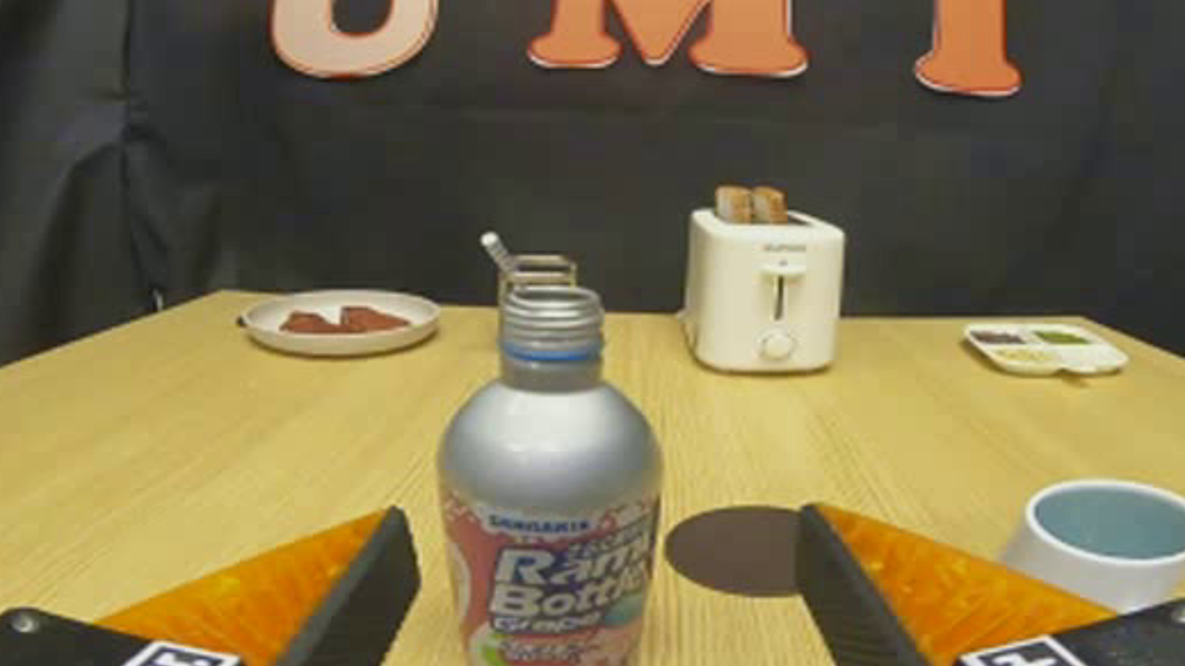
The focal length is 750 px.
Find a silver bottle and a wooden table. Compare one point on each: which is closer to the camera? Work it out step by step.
Silver bottle: pixel (549, 525), depth ≈ 18.7 cm
Wooden table: pixel (67, 470), depth ≈ 35.1 cm
Comparison: 18.7 < 35.1
Closer to the camera: silver bottle
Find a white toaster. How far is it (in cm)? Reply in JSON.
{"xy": [766, 286], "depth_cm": 59.3}
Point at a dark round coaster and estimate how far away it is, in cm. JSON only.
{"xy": [734, 550], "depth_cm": 32.2}
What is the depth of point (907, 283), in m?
0.818
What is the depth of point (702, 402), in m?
0.530
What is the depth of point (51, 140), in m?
0.811
